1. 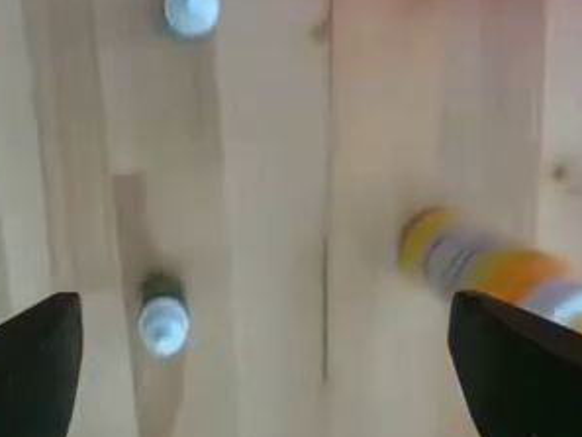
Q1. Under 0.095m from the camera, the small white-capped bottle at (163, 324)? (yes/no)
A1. no

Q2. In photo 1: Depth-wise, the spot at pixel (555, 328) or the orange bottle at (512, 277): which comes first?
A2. The nearer one is the spot at pixel (555, 328).

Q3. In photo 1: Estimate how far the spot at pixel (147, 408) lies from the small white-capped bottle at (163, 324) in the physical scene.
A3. It's about 0.060m.

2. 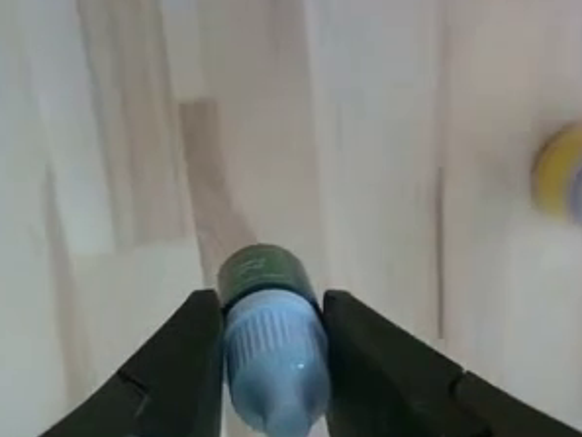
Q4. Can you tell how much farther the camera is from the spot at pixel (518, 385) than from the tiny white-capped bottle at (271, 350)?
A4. About 0.156m.

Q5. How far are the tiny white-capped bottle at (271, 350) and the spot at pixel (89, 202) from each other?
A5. I'd say 0.133m.

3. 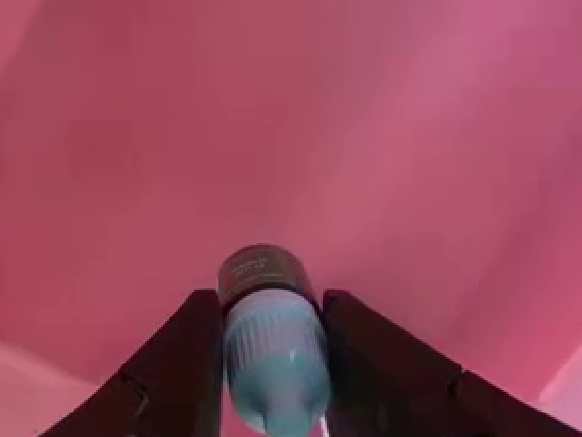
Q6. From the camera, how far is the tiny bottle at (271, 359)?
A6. Around 0.090m.

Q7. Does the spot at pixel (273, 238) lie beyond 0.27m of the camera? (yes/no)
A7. no

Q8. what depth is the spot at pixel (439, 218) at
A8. About 0.163m from the camera.

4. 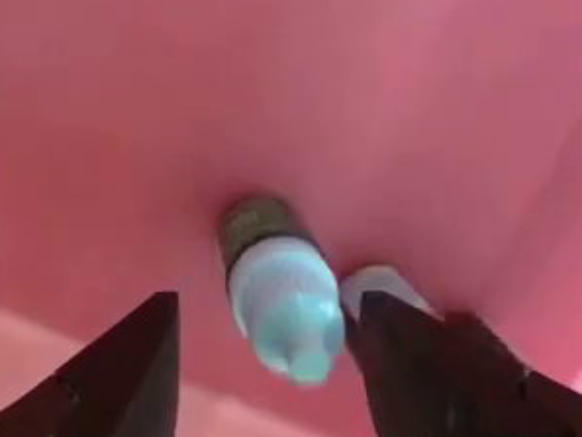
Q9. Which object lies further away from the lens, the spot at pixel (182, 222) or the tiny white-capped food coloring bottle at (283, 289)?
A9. The spot at pixel (182, 222) lies farther out.

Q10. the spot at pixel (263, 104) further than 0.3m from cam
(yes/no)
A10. no

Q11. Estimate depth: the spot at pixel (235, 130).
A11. Approximately 0.127m.

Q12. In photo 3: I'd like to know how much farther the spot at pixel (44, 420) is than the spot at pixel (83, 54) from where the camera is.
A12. Depth difference is 0.025m.

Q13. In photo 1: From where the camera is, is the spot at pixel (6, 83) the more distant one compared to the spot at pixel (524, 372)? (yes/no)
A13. yes

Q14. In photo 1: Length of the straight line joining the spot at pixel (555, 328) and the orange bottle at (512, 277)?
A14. roughly 0.118m

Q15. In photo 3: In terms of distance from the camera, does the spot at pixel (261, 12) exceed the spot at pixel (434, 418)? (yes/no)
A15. yes

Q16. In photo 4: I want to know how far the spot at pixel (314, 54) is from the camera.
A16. Roughly 0.125m.

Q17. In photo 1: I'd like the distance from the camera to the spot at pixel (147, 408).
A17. Its depth is about 0.263m.

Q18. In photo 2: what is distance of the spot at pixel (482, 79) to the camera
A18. Roughly 0.211m from the viewpoint.

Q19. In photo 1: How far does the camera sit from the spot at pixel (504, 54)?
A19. It's roughly 0.264m from the lens.

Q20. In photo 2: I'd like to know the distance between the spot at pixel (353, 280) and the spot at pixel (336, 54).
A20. It's about 0.077m.

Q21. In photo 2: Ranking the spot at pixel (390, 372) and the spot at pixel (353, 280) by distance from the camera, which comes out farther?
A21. I think the spot at pixel (353, 280).

